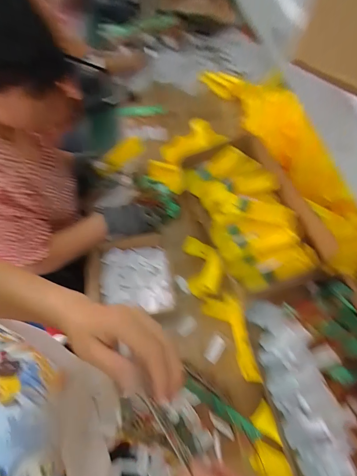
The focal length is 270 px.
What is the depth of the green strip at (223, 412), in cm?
56.8
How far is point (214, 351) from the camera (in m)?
0.625
